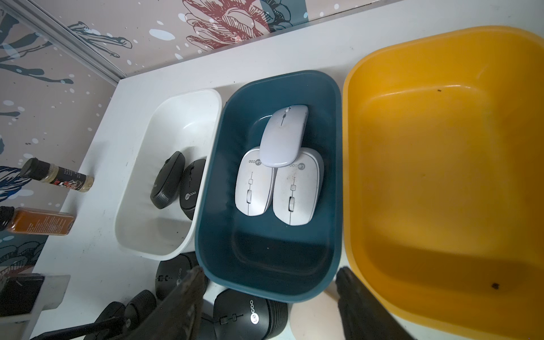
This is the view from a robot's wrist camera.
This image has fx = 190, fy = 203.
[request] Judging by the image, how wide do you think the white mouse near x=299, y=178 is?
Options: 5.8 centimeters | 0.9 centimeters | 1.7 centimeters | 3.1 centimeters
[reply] 5.8 centimeters
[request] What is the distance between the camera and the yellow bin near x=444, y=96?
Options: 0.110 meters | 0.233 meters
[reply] 0.233 meters
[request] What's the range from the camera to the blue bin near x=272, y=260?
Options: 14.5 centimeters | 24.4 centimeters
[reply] 24.4 centimeters
